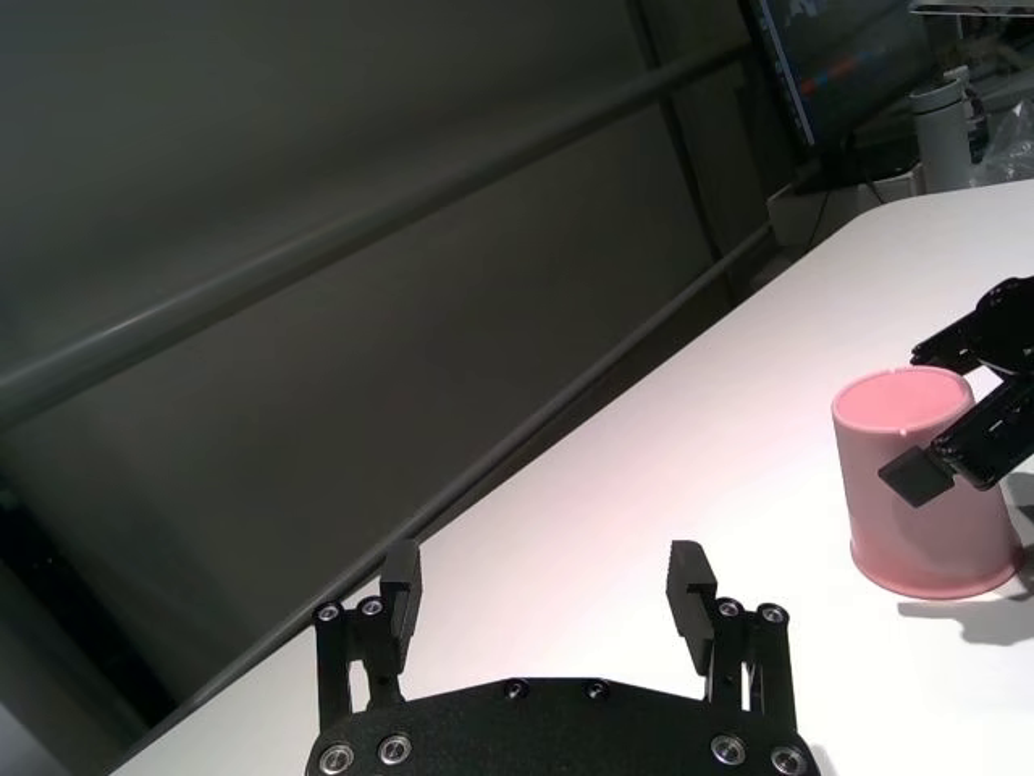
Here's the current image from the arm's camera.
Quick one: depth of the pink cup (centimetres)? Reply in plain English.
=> The distance between the lens and the pink cup is 25.6 cm.
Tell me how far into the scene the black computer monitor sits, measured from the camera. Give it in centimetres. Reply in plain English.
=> The black computer monitor is at a depth of 102.8 cm.
